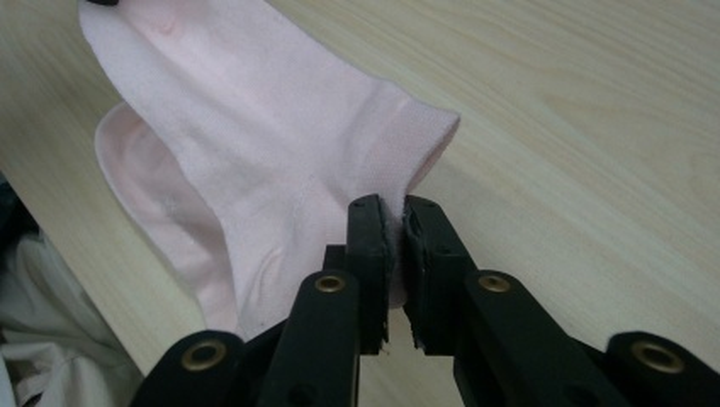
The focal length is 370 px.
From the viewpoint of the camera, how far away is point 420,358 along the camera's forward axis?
16.2cm

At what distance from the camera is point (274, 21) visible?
0.14 m

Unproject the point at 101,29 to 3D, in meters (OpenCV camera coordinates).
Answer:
(-0.110, -0.074, 0.155)

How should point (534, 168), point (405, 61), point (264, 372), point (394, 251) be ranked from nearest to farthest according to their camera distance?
1. point (264, 372)
2. point (394, 251)
3. point (534, 168)
4. point (405, 61)

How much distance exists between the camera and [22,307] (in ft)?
0.80

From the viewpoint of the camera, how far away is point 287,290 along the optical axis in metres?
0.10

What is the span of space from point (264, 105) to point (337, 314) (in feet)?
0.29

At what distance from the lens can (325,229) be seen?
0.317ft

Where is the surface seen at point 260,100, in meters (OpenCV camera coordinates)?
(-0.035, -0.036, 0.130)

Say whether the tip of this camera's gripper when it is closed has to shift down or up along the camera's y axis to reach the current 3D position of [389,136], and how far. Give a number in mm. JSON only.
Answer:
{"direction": "up", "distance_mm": 25}

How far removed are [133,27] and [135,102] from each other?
0.05 meters

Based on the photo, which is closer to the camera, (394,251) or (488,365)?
(488,365)

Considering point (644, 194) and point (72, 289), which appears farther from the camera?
point (72, 289)

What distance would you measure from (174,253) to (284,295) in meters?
0.11

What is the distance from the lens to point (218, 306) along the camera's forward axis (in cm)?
17.2

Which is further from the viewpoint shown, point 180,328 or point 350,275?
point 180,328

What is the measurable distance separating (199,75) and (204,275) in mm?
91

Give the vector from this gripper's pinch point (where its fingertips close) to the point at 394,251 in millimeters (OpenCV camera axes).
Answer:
(0, 5, -21)

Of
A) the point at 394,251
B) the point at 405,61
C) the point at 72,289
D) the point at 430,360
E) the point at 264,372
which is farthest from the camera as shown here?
the point at 72,289

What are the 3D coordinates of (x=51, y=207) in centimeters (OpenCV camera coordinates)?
(-17.5, 0.3, 20.8)

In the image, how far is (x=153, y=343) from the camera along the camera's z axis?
6.91 inches

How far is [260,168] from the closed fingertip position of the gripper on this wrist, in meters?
0.04

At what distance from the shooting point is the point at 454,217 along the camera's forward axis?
0.601 feet

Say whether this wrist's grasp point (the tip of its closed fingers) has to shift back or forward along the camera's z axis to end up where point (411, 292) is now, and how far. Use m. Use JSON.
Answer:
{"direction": "back", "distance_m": 0.027}

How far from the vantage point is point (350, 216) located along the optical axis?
0.290 feet

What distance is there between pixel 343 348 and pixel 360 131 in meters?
0.07

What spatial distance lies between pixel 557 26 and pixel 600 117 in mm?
66
